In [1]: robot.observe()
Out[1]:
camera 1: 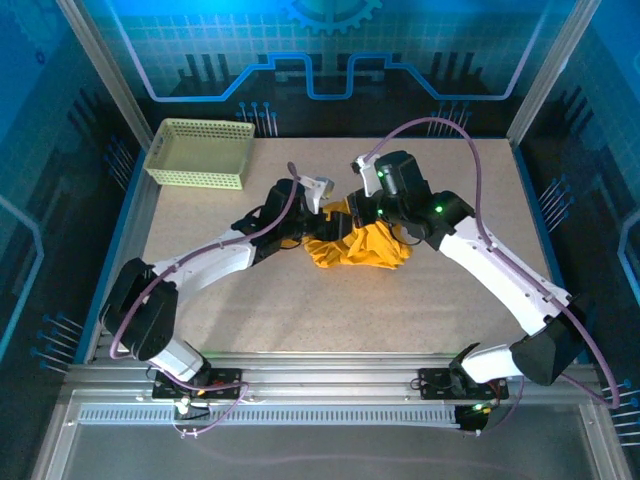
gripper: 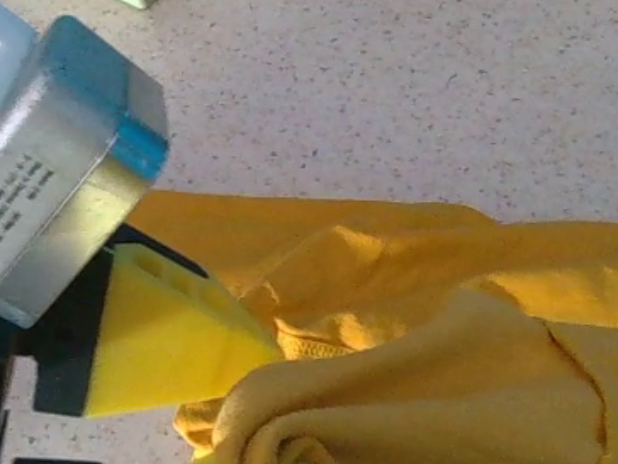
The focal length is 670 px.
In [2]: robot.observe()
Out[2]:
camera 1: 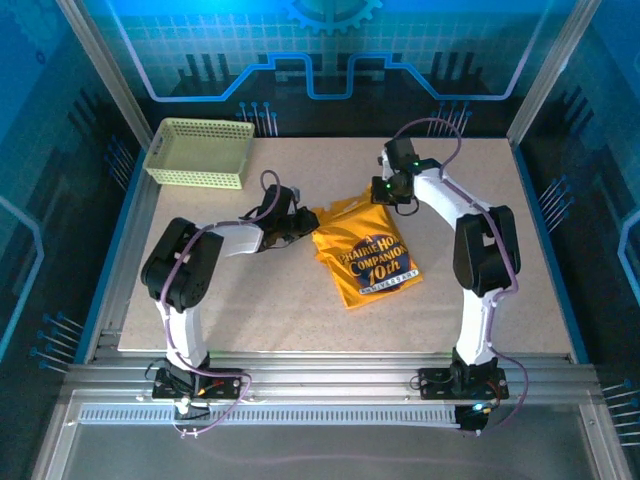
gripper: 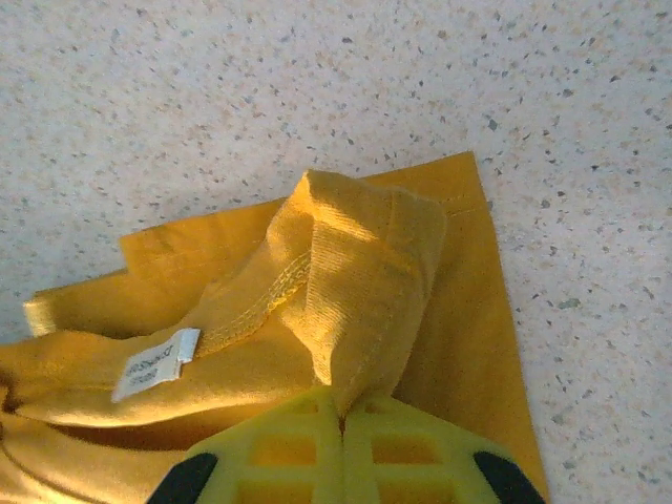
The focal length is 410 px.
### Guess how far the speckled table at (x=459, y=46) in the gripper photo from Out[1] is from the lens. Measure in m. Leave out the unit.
0.453

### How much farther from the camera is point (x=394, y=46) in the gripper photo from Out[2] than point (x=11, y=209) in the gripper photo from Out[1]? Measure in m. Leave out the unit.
0.064

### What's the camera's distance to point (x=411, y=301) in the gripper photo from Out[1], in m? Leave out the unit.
0.338

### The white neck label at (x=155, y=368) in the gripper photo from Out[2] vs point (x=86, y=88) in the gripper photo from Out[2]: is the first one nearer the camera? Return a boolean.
True

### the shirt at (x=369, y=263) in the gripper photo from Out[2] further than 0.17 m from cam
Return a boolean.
False

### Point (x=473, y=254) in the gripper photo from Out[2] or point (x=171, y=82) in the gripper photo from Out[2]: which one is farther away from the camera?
point (x=171, y=82) in the gripper photo from Out[2]

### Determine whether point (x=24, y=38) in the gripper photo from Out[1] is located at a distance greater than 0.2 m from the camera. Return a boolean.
False

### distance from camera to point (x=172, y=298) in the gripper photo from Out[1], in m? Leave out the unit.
0.181

